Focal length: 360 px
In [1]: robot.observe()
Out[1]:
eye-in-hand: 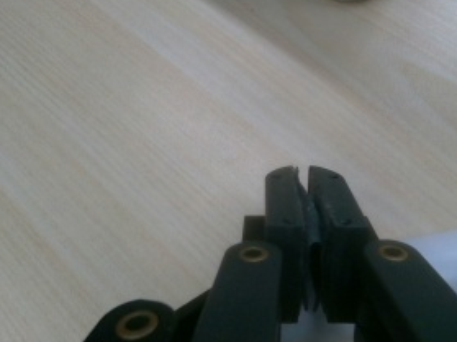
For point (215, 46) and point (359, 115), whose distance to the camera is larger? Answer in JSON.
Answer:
{"value": "point (215, 46)"}
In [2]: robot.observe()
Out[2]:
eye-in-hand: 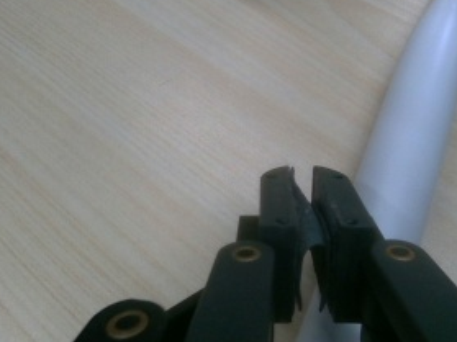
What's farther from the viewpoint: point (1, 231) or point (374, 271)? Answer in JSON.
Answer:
{"value": "point (1, 231)"}
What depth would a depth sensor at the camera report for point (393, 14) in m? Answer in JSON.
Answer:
{"value_m": 0.159}
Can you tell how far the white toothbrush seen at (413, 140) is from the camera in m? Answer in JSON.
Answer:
{"value_m": 0.108}
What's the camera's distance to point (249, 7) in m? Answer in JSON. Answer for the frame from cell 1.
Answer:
{"value_m": 0.167}
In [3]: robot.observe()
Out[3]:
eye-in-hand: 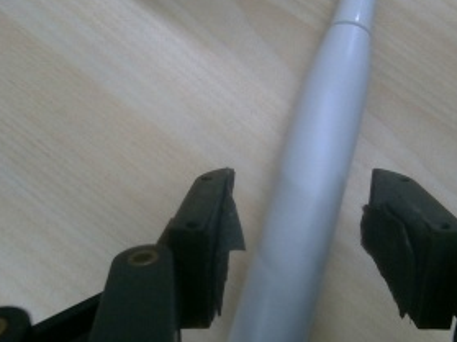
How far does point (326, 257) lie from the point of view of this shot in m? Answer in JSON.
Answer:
{"value_m": 0.128}
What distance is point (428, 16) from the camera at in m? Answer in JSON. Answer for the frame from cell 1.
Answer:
{"value_m": 0.152}
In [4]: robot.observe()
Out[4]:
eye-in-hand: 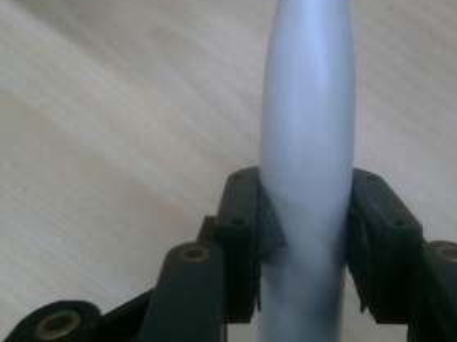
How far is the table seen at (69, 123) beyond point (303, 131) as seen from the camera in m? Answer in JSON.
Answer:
{"value_m": 0.102}
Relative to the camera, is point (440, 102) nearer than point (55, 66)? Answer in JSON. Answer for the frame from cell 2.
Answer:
{"value": true}
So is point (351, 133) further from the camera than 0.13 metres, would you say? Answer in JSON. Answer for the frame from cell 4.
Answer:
{"value": false}
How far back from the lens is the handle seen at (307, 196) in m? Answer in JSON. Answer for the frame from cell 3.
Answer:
{"value_m": 0.126}
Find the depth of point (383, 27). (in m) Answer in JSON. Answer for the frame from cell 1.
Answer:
{"value_m": 0.153}
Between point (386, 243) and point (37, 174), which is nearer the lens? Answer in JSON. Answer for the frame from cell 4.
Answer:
{"value": "point (386, 243)"}
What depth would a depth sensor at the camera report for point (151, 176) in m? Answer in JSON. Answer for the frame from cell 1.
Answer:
{"value_m": 0.141}
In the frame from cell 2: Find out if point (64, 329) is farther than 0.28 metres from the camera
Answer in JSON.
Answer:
{"value": false}
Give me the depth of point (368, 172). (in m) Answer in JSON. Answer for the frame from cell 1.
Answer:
{"value_m": 0.129}
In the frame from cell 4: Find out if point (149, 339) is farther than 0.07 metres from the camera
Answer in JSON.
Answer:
{"value": false}
